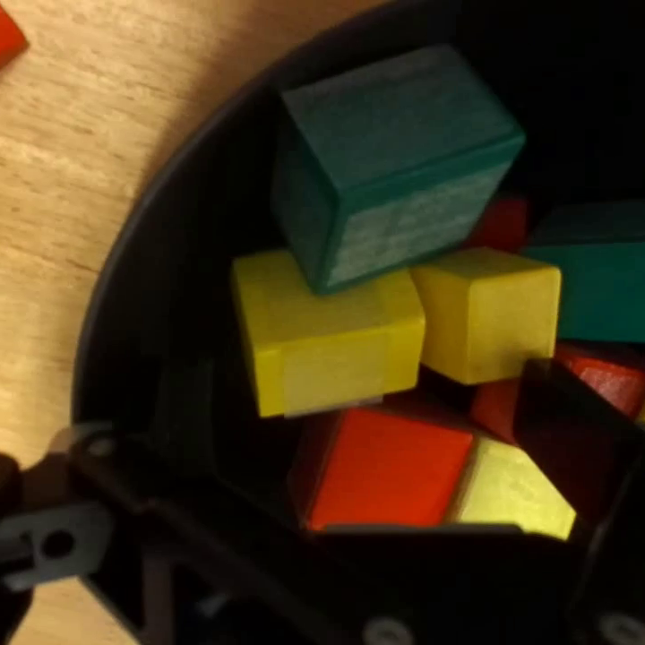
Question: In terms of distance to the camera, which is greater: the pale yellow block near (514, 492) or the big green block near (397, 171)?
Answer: the pale yellow block

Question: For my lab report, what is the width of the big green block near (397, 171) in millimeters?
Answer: 54 mm

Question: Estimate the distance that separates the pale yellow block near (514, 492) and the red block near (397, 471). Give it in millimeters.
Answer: 32 mm

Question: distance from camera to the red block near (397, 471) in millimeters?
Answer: 174 mm

